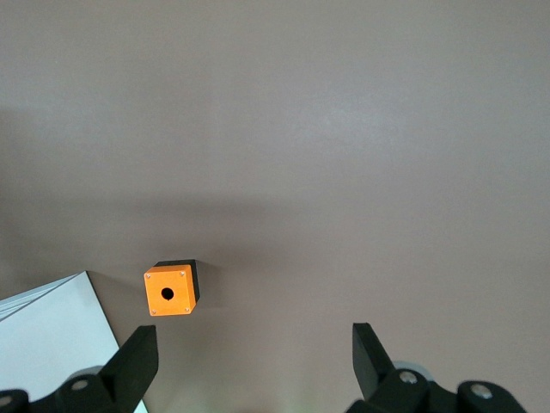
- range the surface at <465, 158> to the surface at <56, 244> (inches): 29.5
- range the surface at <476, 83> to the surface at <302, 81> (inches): 11.3
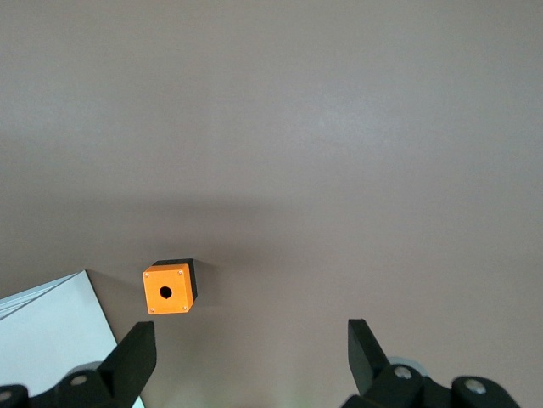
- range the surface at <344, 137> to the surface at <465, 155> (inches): 8.4
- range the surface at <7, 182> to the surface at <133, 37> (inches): 13.9
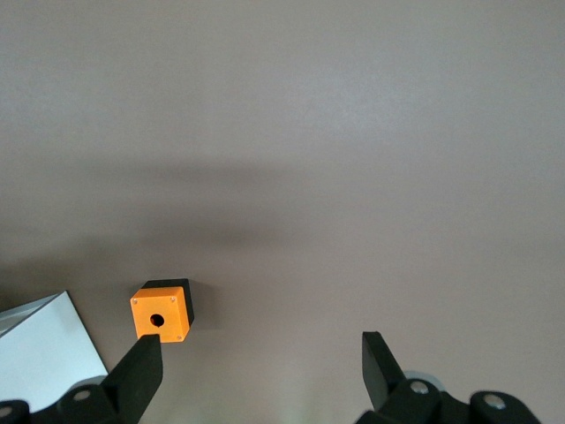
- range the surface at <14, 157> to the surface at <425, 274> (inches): 26.5
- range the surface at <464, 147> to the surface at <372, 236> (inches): 7.5
